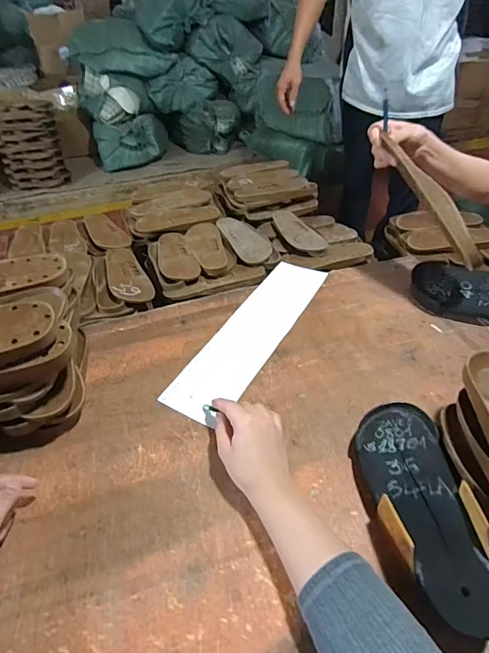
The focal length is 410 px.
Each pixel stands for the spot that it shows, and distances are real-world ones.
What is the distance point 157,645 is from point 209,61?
2.74m

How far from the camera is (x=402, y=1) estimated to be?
1081mm

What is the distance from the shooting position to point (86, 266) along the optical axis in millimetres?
1051

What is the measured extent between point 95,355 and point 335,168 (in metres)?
1.63

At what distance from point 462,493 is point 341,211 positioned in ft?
4.66

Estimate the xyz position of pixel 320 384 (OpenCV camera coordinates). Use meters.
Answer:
(0.109, 0.084, 0.585)

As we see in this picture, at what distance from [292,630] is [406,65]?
1359mm

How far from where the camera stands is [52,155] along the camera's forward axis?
228.6cm

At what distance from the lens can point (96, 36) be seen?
229.7 cm

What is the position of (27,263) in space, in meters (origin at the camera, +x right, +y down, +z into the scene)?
(-0.304, -0.088, 0.570)

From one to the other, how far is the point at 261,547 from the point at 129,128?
102.02 inches

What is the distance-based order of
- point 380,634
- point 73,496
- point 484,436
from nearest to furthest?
point 380,634
point 484,436
point 73,496

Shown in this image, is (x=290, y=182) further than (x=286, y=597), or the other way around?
(x=290, y=182)

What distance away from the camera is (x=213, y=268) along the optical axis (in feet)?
3.35

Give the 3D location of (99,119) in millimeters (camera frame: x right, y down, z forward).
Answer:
(-869, -1241, 2438)

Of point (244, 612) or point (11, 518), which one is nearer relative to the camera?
point (244, 612)

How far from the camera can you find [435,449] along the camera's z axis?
1.546 ft

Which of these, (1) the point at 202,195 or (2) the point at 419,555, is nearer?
(2) the point at 419,555

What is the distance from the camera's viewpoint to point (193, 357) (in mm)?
634

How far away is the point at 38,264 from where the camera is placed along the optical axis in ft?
1.86

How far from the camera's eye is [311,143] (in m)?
1.83

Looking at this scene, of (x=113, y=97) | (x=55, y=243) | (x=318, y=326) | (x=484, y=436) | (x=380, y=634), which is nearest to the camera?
(x=380, y=634)

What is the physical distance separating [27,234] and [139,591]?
1.17 m
